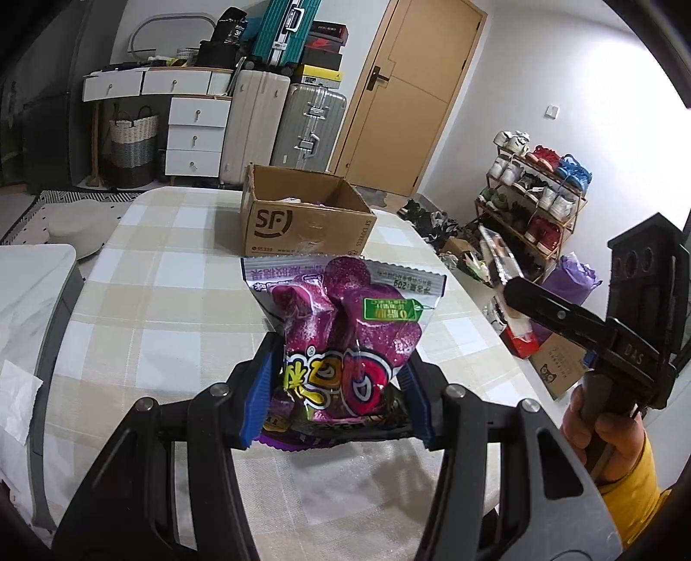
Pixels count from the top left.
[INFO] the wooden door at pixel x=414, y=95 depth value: 2.236 meters.
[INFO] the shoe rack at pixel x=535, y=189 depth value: 1.387 meters.
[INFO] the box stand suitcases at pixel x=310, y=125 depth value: 1.534 meters.
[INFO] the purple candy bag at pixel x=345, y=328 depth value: 0.100 meters.
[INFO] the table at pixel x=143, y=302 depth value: 0.303 meters.
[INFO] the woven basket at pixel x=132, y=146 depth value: 1.235 meters.
